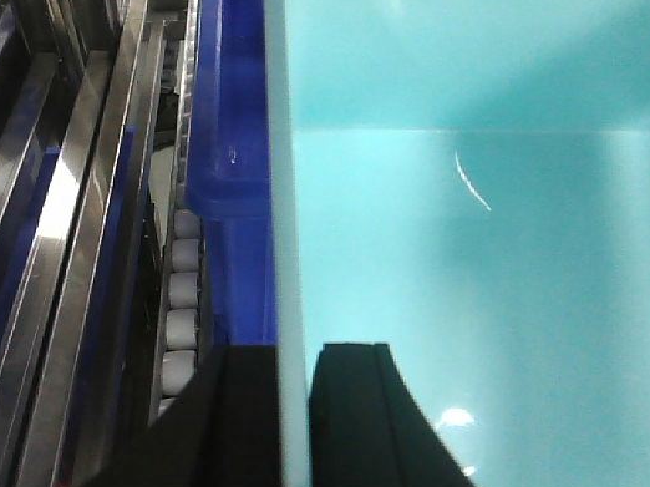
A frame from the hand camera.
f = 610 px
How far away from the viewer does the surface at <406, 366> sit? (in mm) ~222 mm
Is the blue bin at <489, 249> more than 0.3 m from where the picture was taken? nope
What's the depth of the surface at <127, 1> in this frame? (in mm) ~751 mm
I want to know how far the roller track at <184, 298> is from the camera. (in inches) ~20.8 in
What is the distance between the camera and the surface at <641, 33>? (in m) ~0.243 m
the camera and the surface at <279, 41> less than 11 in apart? yep
